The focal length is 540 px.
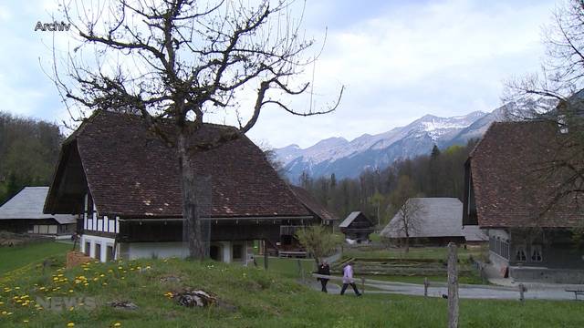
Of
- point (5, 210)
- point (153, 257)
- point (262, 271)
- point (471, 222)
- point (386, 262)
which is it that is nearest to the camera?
point (262, 271)

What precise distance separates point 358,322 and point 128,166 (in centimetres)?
1820

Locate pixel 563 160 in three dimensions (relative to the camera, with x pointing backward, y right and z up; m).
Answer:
(-20.41, 10.32, 0.12)

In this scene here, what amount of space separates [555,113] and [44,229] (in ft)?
225

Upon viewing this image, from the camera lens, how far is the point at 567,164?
20312 mm

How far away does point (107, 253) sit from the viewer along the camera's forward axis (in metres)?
25.5

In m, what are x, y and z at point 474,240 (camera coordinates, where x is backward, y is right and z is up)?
(-69.19, 23.59, -9.94)

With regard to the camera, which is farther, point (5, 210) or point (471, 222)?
point (5, 210)

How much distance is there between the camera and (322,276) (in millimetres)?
24000

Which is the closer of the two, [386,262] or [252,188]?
[252,188]

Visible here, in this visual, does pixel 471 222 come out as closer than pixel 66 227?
Yes

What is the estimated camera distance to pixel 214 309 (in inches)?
416

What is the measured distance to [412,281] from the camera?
117 ft

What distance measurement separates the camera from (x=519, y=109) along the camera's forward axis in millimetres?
21453

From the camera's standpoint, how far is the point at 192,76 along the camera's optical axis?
16.3m

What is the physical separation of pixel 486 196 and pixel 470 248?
3445cm

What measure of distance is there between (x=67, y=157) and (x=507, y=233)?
25414 mm

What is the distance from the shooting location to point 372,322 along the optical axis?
10578mm

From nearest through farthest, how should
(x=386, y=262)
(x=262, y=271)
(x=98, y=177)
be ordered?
(x=262, y=271)
(x=98, y=177)
(x=386, y=262)

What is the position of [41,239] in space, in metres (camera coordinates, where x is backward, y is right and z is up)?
(-60.78, -28.37, -8.53)

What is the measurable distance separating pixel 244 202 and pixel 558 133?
14.3 meters

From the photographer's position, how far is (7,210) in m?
68.9

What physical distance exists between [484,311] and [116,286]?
856 cm
